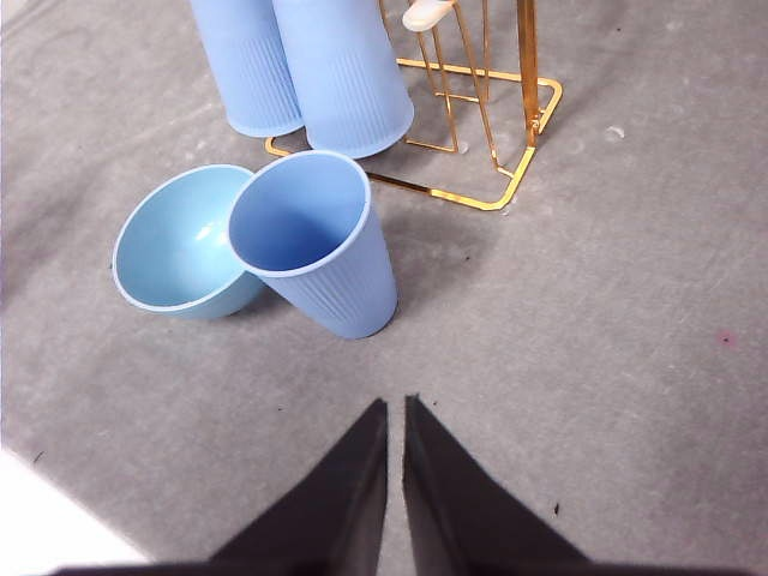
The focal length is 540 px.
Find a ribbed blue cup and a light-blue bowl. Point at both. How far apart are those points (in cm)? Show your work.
Ribbed blue cup: at (305, 228), depth ≈ 33.9 cm
Light-blue bowl: at (177, 267), depth ≈ 40.9 cm
Difference across the image ≈ 11.0 cm
Depth difference = 40.9 − 33.9 = 7.0 cm
Distance = √(difference across the image² + depth difference²) = √(11.0² + 7.0²) = 13.0 cm
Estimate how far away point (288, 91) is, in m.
0.397
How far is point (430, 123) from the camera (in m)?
0.441
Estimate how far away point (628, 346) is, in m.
0.312
